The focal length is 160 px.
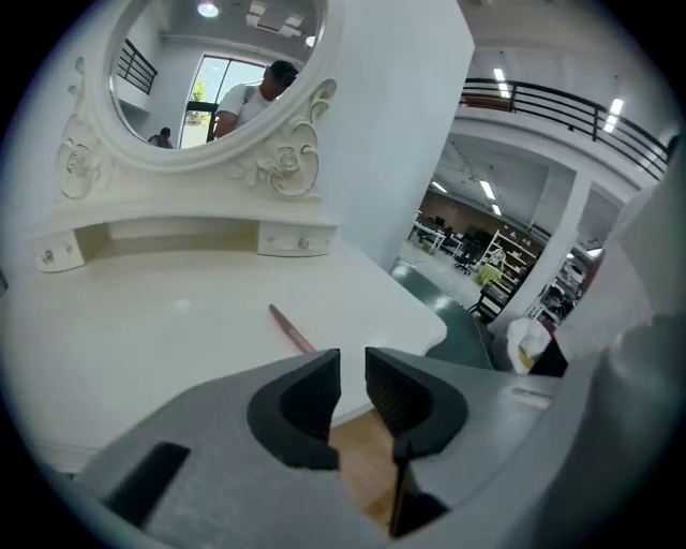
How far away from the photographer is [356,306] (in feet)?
0.961

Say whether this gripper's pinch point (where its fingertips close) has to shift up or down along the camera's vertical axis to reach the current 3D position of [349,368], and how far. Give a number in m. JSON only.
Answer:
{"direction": "down", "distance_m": 0.069}

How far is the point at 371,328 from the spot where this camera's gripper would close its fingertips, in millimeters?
156

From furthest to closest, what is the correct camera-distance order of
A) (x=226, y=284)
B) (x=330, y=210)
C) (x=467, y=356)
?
(x=467, y=356) → (x=330, y=210) → (x=226, y=284)

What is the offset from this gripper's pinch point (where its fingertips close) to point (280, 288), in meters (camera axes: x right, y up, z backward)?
(-0.124, 0.026, -0.158)

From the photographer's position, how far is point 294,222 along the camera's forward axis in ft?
1.019

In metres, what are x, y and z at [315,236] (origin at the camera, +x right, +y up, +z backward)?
(-0.072, 0.085, -0.360)

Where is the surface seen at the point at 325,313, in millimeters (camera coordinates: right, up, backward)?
(-35, -65, -255)

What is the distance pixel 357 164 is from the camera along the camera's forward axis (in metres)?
0.488

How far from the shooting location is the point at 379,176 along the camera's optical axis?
1.831 ft

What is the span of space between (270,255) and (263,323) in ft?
0.590

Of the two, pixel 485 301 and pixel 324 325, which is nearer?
pixel 324 325

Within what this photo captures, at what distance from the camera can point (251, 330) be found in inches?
7.41

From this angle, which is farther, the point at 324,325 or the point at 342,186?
the point at 342,186

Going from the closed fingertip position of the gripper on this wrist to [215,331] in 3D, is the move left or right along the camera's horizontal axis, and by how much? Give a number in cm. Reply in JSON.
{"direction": "left", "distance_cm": 17.5}

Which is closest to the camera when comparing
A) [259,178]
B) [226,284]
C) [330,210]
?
[226,284]

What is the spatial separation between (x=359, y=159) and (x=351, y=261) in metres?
0.358

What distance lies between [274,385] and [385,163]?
68.9 centimetres

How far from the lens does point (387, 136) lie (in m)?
0.473

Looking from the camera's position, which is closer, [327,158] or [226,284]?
[226,284]

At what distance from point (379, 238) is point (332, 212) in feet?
0.969

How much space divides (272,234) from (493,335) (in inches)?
115.72

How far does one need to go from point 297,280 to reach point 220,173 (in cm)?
30.4

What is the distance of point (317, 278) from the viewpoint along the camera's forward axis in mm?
326

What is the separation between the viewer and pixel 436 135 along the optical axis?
22.05 inches

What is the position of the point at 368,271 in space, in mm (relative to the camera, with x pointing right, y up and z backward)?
(55, 4, -417)

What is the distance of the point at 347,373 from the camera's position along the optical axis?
184 millimetres
